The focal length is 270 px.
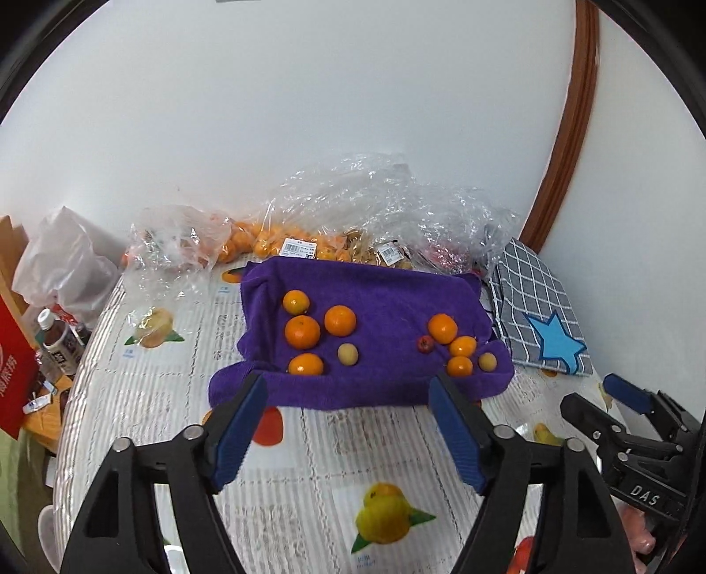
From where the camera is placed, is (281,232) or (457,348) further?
(281,232)

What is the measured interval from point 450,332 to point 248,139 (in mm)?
458

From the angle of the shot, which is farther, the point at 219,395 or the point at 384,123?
the point at 384,123

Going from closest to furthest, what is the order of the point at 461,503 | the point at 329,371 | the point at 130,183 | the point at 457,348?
the point at 461,503 < the point at 329,371 < the point at 457,348 < the point at 130,183

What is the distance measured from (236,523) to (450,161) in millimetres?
678

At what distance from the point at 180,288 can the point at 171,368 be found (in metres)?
0.131

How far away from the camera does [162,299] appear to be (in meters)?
0.316

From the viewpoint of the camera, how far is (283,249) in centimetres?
43.6

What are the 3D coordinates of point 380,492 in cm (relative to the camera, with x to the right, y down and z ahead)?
(3.0, 17.5, 21.1)

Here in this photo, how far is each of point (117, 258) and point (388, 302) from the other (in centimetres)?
60.1

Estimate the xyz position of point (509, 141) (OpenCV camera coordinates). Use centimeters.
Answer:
(38.2, -38.9, 47.3)

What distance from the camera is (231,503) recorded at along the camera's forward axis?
17.6 cm

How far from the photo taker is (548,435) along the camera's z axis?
0.272 meters

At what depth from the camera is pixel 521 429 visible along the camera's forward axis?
277mm

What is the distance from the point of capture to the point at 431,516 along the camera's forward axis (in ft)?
0.636

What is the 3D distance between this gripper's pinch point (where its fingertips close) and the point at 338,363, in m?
0.186

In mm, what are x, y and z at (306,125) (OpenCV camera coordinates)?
(-73, -319, 400)

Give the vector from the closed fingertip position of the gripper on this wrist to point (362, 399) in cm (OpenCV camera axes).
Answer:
(1.5, 6.3, 14.3)

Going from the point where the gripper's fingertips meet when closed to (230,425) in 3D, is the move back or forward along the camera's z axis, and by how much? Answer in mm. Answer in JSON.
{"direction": "back", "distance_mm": 55}

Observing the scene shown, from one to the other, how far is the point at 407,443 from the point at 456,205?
366mm

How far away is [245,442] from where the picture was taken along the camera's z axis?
8.2 centimetres

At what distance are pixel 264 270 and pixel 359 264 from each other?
0.146m

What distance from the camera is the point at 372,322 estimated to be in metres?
0.374

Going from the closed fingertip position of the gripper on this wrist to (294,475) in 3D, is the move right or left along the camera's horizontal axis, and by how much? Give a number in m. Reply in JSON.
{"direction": "left", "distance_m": 0.050}

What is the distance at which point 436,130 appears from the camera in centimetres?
44.6

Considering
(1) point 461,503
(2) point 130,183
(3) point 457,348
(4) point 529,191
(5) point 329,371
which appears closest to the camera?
(1) point 461,503

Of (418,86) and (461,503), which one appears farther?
(418,86)
